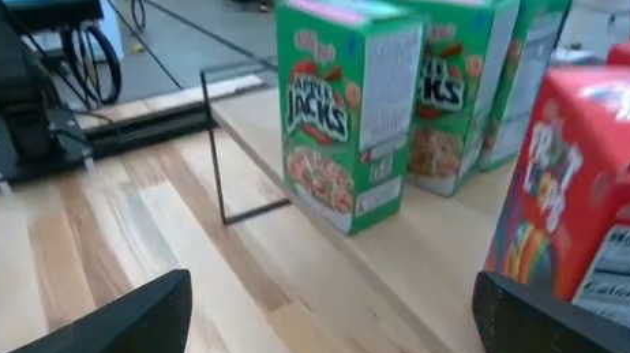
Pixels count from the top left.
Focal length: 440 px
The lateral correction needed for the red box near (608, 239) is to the right.
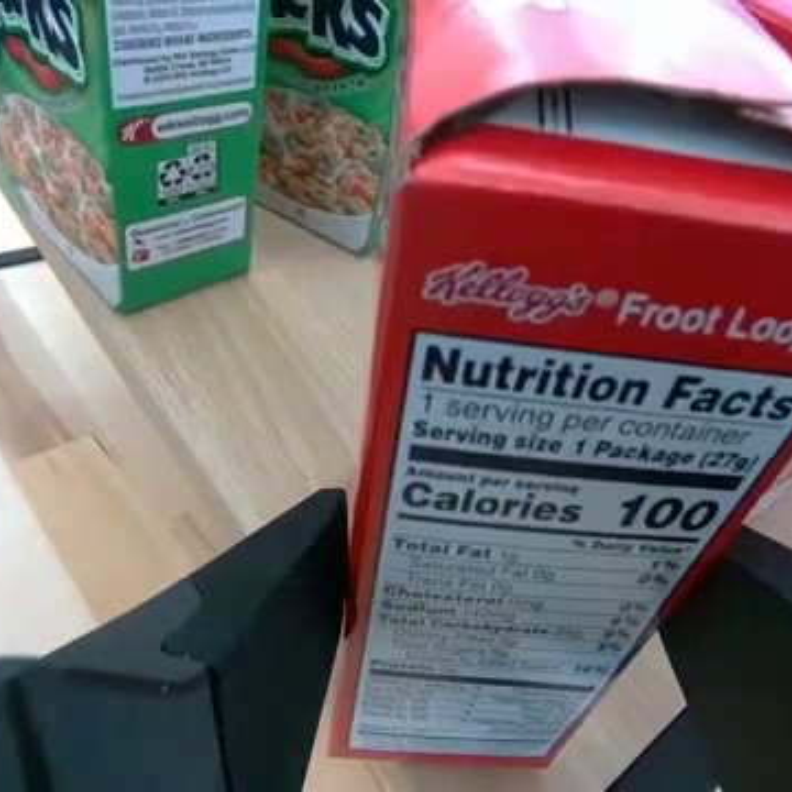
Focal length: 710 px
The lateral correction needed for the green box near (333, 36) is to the left.
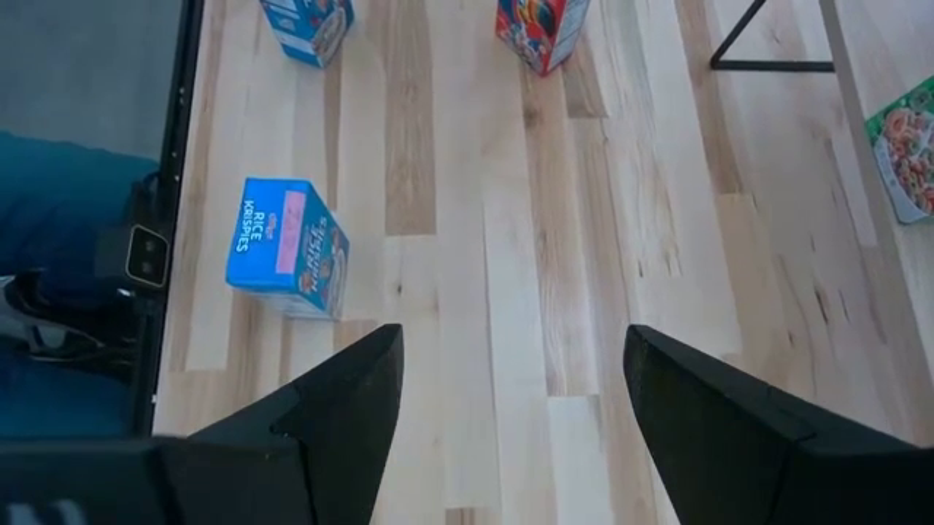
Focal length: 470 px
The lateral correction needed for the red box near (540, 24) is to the right.
